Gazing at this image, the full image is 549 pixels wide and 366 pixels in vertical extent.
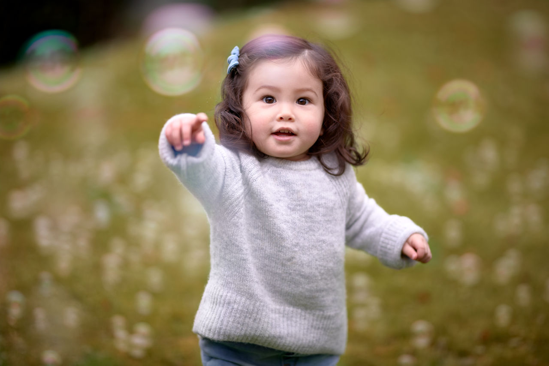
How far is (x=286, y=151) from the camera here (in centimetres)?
164

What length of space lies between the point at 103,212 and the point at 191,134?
2.86 metres

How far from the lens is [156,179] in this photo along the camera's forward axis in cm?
461

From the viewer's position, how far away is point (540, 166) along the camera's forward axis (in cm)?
502

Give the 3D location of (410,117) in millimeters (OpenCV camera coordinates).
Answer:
(1525, -740, 5801)

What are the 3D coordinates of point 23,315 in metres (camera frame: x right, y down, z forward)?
(-1.36, 0.72, 2.79)

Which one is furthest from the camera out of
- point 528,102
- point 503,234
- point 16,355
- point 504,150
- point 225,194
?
point 528,102

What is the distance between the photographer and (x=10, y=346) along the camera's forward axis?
2541mm

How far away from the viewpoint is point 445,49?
7.24 metres

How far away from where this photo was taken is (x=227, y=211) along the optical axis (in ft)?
5.28

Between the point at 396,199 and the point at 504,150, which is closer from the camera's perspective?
the point at 396,199

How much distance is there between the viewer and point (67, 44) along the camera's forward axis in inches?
399

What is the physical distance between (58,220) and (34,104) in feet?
10.0

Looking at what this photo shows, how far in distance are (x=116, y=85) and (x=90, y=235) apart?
11.1ft

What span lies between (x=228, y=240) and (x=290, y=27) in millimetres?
6591

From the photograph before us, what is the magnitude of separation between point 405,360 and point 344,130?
4.56 ft

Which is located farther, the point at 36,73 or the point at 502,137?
the point at 36,73

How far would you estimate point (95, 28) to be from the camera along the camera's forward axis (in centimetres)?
1093

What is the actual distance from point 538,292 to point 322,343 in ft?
6.73

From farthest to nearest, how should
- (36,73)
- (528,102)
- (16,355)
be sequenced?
1. (36,73)
2. (528,102)
3. (16,355)

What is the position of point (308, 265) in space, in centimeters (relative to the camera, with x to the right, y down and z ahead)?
(11, 27, 168)

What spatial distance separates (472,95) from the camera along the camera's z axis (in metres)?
6.47

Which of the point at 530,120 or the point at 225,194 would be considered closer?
the point at 225,194
